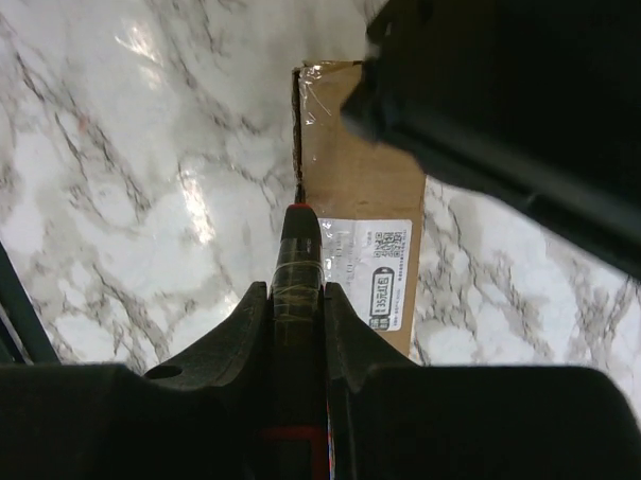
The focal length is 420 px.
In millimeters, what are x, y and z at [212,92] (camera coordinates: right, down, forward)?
(-73, -100, 280)

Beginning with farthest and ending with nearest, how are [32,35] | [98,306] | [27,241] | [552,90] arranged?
1. [98,306]
2. [27,241]
3. [32,35]
4. [552,90]

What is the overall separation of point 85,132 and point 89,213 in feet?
0.194

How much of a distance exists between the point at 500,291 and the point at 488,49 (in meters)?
0.313

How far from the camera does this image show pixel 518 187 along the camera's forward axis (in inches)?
3.26

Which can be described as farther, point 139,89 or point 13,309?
point 13,309

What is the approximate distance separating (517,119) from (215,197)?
0.857 ft

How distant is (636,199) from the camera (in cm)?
6.3

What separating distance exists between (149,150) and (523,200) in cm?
26.8

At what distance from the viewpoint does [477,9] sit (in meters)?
0.079

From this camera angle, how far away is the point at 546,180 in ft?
0.238

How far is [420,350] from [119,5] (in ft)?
1.133

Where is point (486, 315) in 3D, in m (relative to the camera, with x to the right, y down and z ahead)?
(0.144, 0.065, 0.361)

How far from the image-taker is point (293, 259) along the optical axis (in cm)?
14.2

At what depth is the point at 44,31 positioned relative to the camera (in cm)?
26.0

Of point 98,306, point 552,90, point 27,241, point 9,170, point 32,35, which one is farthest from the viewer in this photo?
point 98,306

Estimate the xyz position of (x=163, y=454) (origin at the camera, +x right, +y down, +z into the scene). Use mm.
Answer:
(-12, 17, 33)

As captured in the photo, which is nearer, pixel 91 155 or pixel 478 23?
pixel 478 23

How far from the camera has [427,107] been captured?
78 millimetres

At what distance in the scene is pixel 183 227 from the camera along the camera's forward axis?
0.314 meters

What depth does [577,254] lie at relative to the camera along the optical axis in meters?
0.344

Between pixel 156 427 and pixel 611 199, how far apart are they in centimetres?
7.0

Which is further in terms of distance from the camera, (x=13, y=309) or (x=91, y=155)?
(x=13, y=309)
